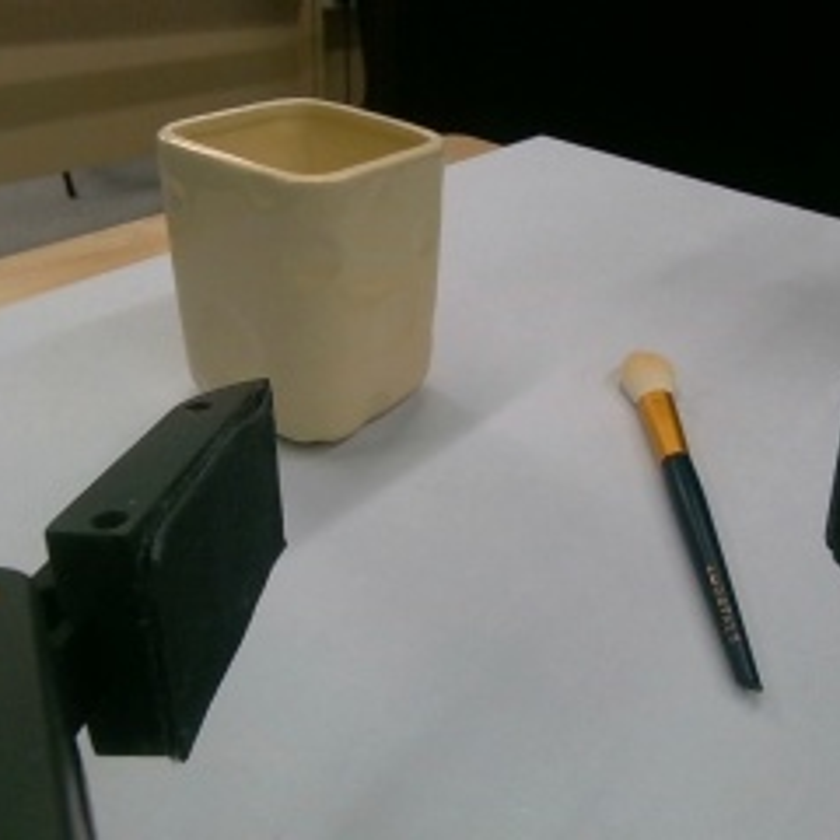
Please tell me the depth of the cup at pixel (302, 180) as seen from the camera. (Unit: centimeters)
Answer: 23.7 cm
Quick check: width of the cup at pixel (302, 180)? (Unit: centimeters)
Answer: 9.8 cm
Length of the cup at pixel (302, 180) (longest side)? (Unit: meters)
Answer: 0.140 m
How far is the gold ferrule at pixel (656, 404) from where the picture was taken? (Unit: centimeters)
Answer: 33.2 cm
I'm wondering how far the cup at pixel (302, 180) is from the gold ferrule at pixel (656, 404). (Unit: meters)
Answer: 0.177 m
